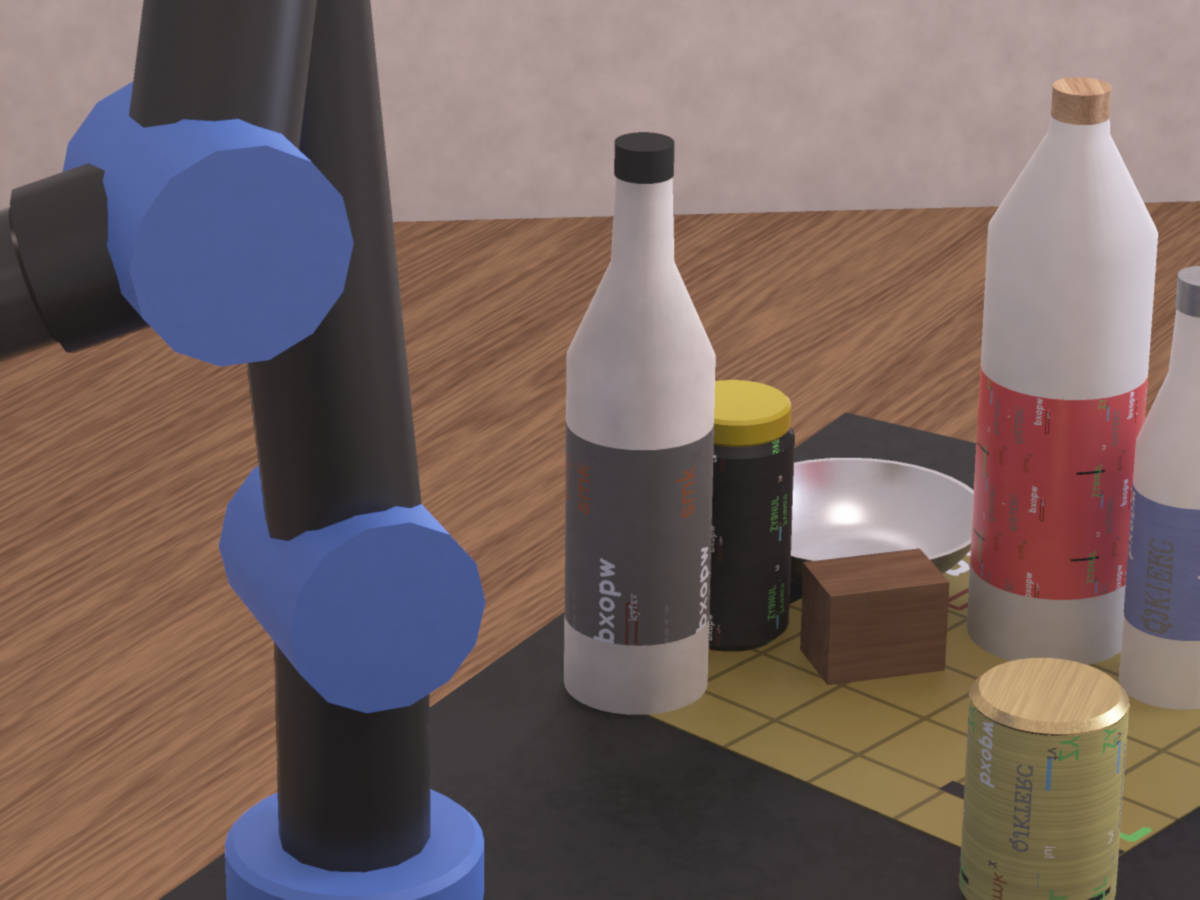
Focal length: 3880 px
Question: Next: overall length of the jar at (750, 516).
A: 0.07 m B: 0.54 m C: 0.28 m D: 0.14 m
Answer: D

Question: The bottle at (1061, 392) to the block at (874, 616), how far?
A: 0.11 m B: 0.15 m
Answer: B

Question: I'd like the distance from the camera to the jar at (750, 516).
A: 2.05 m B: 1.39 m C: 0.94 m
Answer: A

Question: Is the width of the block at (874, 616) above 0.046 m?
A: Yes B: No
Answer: A

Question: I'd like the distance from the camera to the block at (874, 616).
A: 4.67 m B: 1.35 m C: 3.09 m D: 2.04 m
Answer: D

